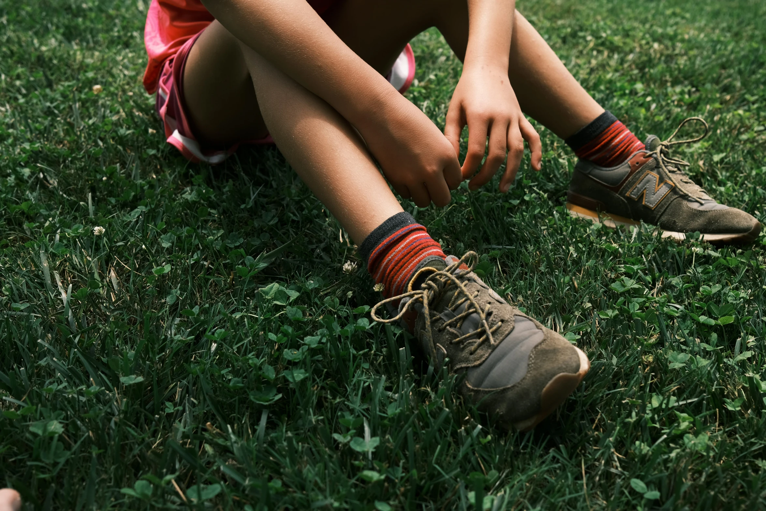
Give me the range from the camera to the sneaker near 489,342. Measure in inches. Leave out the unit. 34.6
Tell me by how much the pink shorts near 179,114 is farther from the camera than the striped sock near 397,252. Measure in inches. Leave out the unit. 11.7
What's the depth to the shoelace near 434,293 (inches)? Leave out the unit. 35.7
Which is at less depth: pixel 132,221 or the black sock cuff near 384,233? black sock cuff near 384,233
